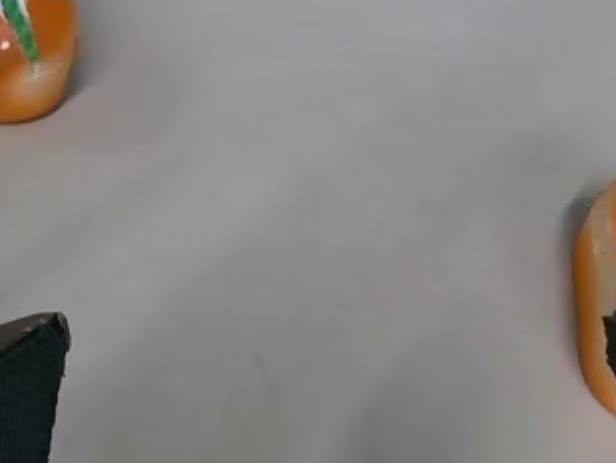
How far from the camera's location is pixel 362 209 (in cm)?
24.2

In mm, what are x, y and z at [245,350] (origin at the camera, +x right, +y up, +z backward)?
(-16, -31, -201)

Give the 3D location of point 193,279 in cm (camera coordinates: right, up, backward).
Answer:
(-3.1, -1.3, -21.0)

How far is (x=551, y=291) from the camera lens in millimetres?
242

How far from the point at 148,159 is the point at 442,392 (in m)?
0.107

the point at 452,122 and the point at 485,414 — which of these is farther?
the point at 452,122

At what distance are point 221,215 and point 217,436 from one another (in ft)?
0.222

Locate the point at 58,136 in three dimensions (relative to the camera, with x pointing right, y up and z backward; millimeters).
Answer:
(-73, 28, -227)

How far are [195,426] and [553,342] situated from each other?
108 mm

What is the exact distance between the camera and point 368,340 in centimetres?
21.4

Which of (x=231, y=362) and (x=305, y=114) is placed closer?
(x=231, y=362)

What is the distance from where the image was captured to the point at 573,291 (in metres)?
0.245

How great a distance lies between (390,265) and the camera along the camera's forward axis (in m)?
0.232

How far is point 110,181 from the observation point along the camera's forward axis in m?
0.222

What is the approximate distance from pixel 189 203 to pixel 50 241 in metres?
0.041

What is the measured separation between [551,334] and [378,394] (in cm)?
6.0

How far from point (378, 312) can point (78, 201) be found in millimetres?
89

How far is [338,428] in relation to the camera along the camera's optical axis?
7.69 inches

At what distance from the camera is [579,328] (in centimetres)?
23.1

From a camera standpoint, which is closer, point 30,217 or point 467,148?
point 30,217

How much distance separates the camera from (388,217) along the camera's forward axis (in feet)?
0.796
